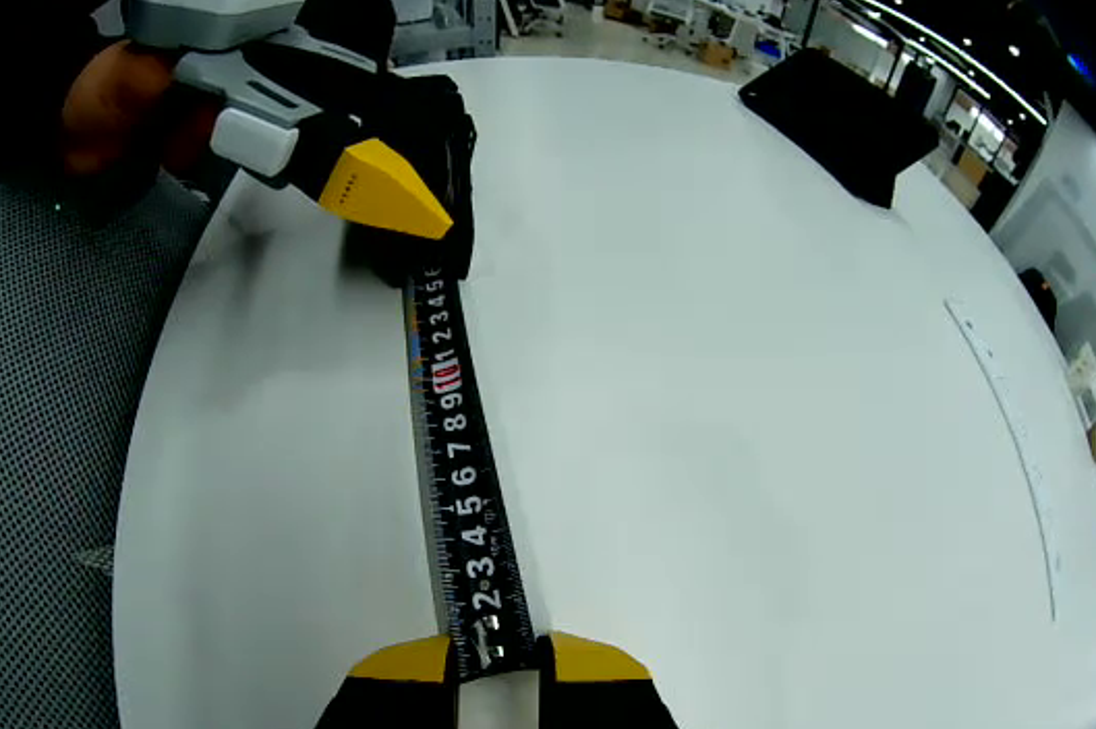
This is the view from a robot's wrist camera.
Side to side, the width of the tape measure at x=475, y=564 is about 2.4 centimeters.
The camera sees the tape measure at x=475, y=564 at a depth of 11.6 centimeters.
